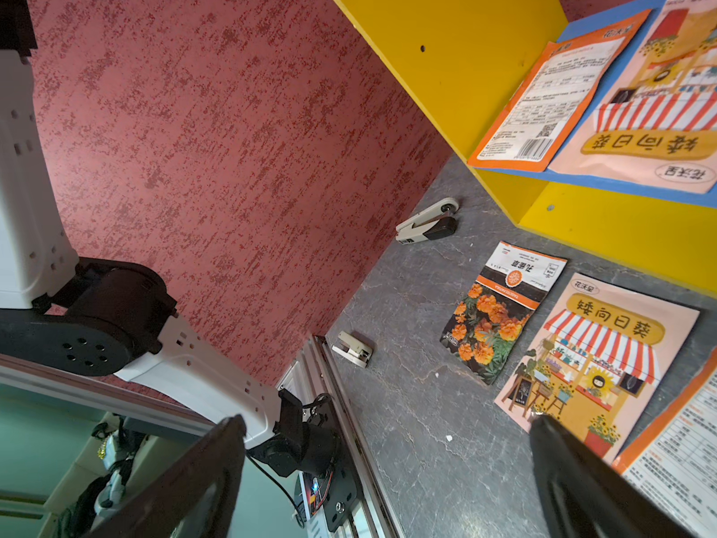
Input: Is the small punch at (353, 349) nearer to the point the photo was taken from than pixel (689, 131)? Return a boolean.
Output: False
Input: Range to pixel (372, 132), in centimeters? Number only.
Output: 69.4
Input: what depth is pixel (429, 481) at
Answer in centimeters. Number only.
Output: 36.8
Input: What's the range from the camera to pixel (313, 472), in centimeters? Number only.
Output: 48.6
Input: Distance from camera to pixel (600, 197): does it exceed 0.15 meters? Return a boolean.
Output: True
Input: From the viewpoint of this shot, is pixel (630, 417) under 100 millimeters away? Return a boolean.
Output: False
